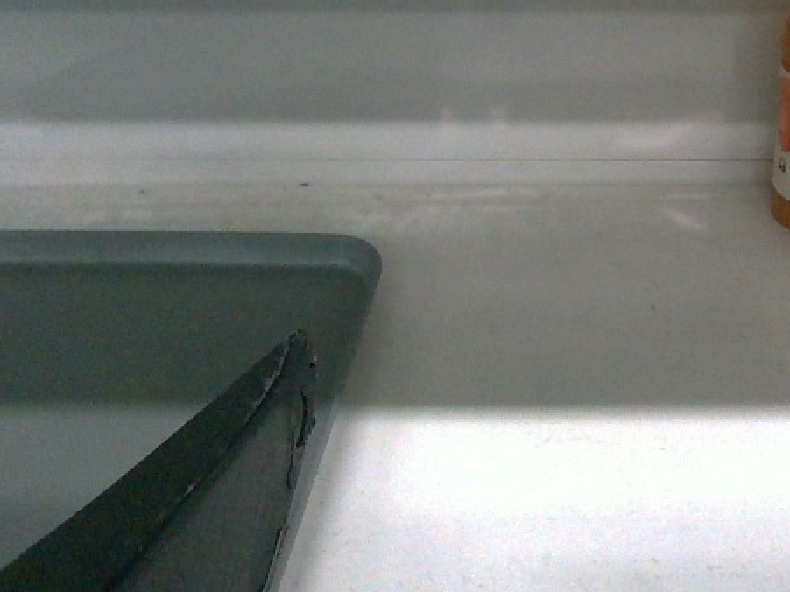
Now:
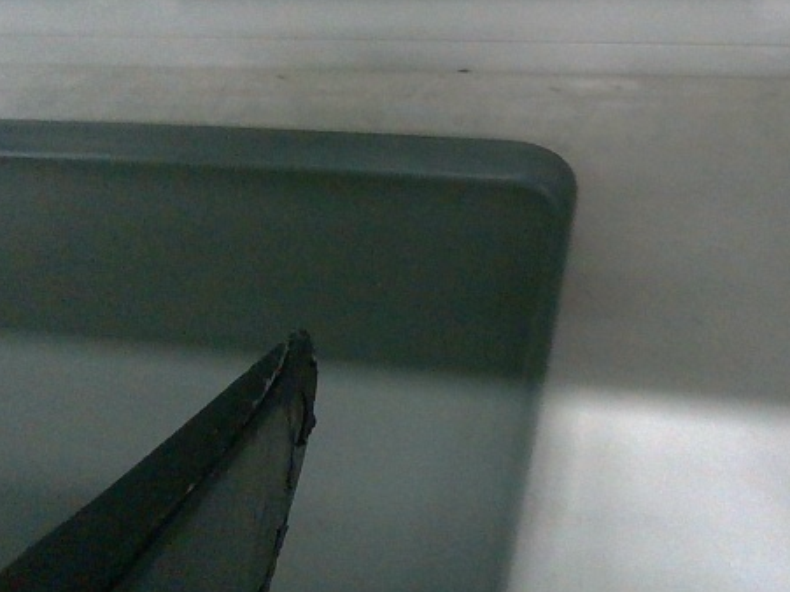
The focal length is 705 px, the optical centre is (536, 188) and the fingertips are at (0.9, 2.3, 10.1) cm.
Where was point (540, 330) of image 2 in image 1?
[343, 369]
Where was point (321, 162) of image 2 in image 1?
[174, 256]
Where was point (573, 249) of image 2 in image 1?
[376, 313]
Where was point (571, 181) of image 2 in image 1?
[378, 263]
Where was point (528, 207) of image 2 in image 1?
[343, 283]
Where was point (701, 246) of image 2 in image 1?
[475, 306]
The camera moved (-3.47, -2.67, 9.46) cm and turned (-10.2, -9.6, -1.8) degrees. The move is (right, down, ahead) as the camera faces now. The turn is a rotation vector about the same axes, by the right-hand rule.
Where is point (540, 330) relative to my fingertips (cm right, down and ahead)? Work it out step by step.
Same point in image 1: (343, 369)
Lens distortion: small
Corrected for the turn = (343, 369) rotated by (10.2, 9.6, 1.8) degrees = (466, 232)
Shift in y = 232 - 330 = -98 px
Pixels from centre = 232 - 188 = 44 px
Depth = (focal length * move down - pixels from centre * move ahead) / shift = (705 * (-2.67) - 44 * 9.46) / (-98) = (-1882.35 - 416.24) / (-98) = -2298.59 / (-98) = 23.5 cm
Right of the camera = (x - centre x) * depth / focal length = (540 - 536) * 23.5 / 705 = 0.1 cm
Down from the camera = (y - centre y) * depth / focal length = (330 - 188) * 23.5 / 705 = 4.7 cm
Offset = (right, down, depth) - fingertips = (0.1, 4.7, 23.5) - (0.9, 2.3, 10.1) = (-0.8, 2.4, 13.4) cm
Would the fingertips close on that exact spot? no
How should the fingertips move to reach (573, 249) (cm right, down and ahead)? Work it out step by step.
Same point in image 1: (376, 313)
Lens distortion: small
Corrected for the turn = (376, 313) rotated by (10.2, 9.6, 1.8) degrees = (497, 181)
Shift in x = 497 - 573 = -76 px
Pixels from centre = 497 - 536 = -39 px
Depth = (focal length * move right - pixels from centre * move ahead) / shift = (705 * (-3.47) - (-39) * 9.46) / (-76) = (-2446.35 - (-368.94)) / (-76) = -2077.41 / (-76) = 27.3 cm
Right of the camera = (x - centre x) * depth / focal length = (573 - 536) * 27.3 / 705 = 1.4 cm
Down from the camera = (y - centre y) * depth / focal length = (249 - 188) * 27.3 / 705 = 2.4 cm
Offset = (right, down, depth) - fingertips = (1.4, 2.4, 27.3) - (0.9, 2.3, 10.1) = (0.5, 0.1, 17.2) cm
Would the fingertips close on that exact spot? no
